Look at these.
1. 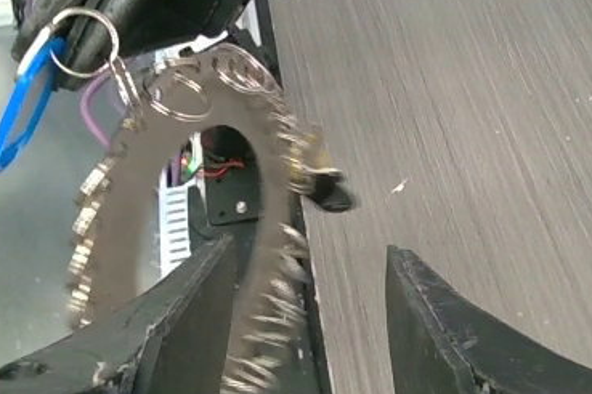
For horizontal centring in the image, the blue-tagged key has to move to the right.
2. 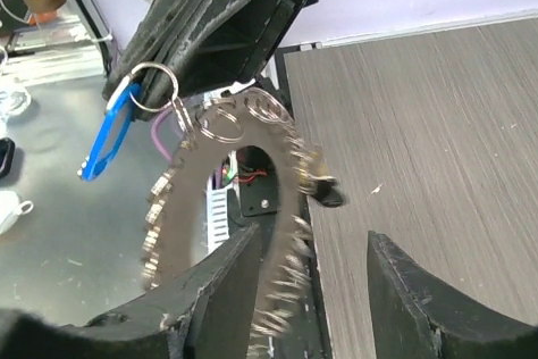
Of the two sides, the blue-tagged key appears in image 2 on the left.
